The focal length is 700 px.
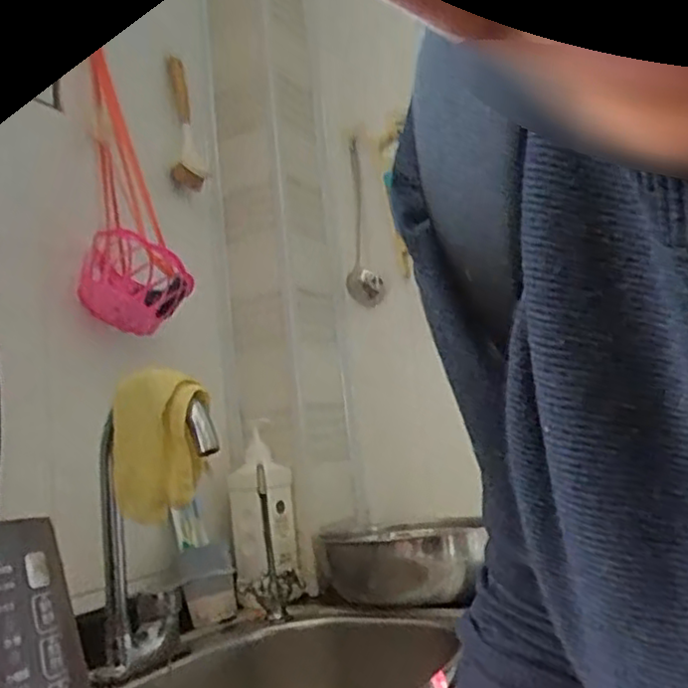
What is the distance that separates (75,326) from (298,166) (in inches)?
22.32

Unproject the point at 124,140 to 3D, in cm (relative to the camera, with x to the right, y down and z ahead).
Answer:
(-36.2, -33.6, 115.3)

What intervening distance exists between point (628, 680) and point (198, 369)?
1.098 meters

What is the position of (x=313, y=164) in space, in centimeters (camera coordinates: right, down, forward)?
(-6.1, -36.1, 140.5)

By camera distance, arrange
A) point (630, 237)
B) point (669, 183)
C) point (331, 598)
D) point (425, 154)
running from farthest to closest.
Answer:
point (331, 598) > point (425, 154) > point (630, 237) > point (669, 183)

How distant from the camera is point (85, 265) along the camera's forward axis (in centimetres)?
107.6

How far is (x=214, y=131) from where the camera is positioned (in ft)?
4.739

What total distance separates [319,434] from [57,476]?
1.495ft

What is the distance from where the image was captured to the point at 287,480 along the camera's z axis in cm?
117.9

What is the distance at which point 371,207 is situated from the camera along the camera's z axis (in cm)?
135.4

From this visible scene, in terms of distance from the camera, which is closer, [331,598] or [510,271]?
[510,271]

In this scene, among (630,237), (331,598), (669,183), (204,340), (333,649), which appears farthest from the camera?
(204,340)

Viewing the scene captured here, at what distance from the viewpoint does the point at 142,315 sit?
102.2 centimetres

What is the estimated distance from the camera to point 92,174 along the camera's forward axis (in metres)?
1.236

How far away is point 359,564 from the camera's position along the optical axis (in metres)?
1.030

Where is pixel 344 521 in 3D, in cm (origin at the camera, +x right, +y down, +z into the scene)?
(0.1, 31.4, 123.6)

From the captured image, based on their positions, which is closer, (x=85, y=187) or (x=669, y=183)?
(x=669, y=183)

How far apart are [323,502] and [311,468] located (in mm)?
62

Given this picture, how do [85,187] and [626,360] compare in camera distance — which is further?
[85,187]

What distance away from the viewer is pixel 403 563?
1.018 m

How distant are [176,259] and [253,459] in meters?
0.350

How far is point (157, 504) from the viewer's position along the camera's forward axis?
728 millimetres

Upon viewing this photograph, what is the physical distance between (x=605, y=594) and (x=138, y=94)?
1247mm
